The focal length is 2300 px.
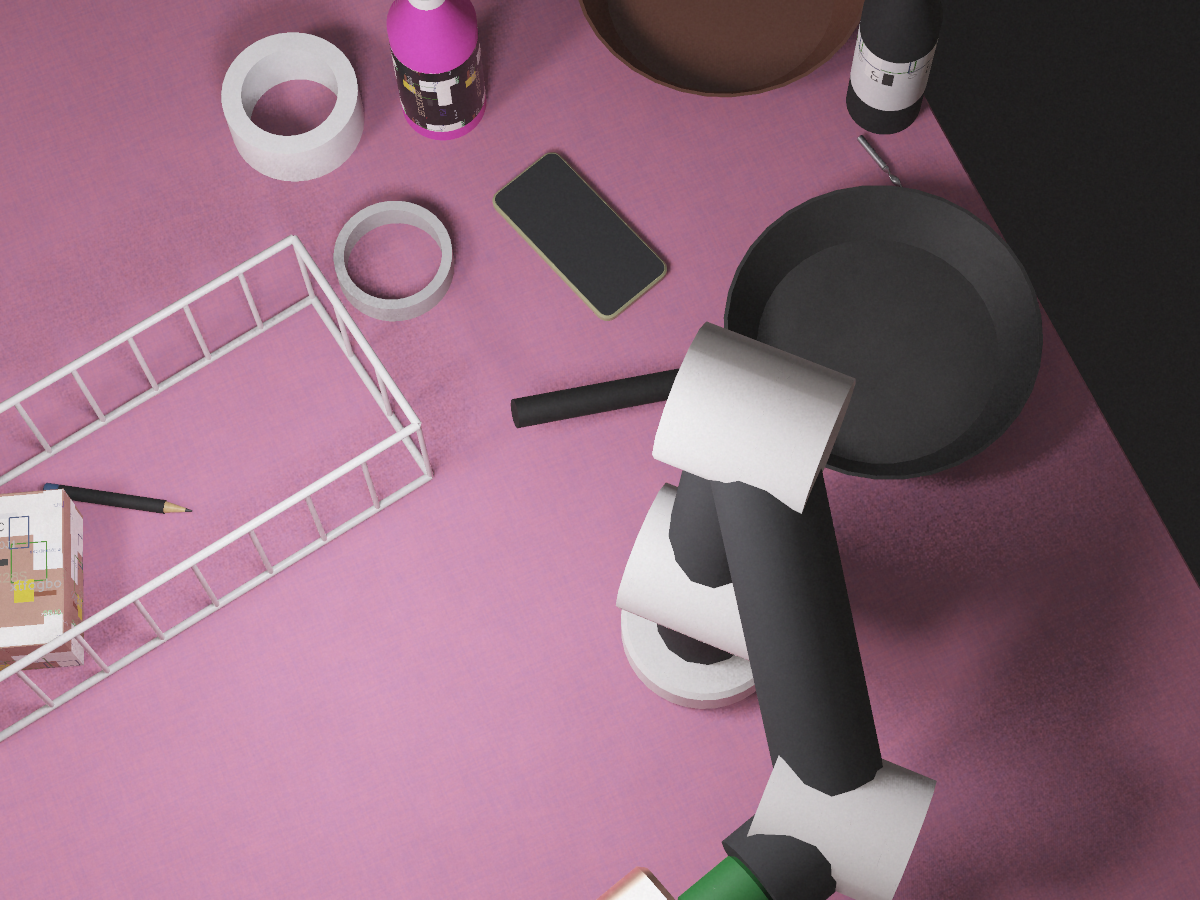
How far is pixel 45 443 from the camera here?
5.667 feet

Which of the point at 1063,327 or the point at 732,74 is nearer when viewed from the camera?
the point at 732,74

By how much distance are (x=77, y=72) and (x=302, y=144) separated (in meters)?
0.218

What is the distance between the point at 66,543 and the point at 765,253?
0.567 metres

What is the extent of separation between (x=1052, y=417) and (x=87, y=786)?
76.9 centimetres

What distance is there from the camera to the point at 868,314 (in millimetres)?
1780

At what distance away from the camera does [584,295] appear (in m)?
1.784

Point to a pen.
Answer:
[118,499]

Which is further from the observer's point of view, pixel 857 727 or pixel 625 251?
pixel 625 251

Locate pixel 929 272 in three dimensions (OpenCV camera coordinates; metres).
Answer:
(0.256, -0.138, 1.792)

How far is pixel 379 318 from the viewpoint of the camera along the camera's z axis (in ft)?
5.856

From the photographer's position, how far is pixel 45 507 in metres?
1.670

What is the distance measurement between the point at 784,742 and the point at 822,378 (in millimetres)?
237

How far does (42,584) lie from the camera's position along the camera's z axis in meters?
1.650

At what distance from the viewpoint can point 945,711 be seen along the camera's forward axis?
167.9 cm

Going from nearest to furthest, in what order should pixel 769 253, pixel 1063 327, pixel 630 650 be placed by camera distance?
pixel 630 650, pixel 769 253, pixel 1063 327

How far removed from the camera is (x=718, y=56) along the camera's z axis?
185.7 cm

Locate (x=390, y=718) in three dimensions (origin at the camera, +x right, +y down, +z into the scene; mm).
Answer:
(-153, 196, 1682)
